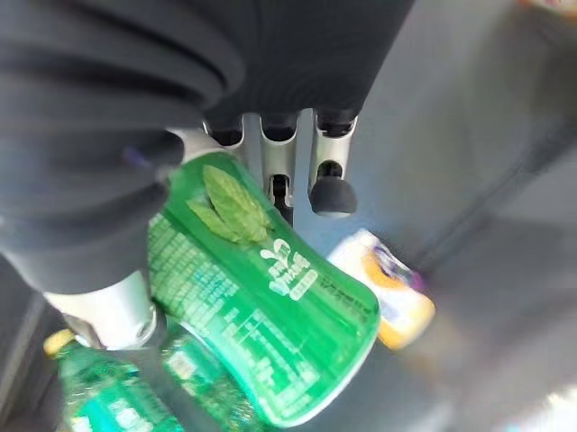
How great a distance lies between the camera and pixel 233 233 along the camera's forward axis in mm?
87

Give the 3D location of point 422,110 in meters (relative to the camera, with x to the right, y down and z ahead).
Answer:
(0.164, -0.133, 0.318)

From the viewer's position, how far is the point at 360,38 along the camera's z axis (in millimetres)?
63

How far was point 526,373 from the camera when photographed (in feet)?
0.536

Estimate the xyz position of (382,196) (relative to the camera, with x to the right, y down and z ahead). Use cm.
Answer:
(13.1, -4.0, 34.7)

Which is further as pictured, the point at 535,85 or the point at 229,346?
the point at 535,85

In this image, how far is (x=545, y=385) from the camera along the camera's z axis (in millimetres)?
144

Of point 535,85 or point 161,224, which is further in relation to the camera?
point 535,85

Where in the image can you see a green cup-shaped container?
(270, 316)

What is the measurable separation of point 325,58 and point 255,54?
1.6 cm

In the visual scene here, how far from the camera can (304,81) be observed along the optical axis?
2.82 inches

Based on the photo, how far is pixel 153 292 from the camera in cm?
9.1

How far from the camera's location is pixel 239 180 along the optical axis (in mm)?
94

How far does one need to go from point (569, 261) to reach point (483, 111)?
170 millimetres

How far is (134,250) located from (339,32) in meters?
0.065

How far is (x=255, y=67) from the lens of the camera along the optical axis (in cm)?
6.5

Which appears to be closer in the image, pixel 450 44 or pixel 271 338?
pixel 271 338
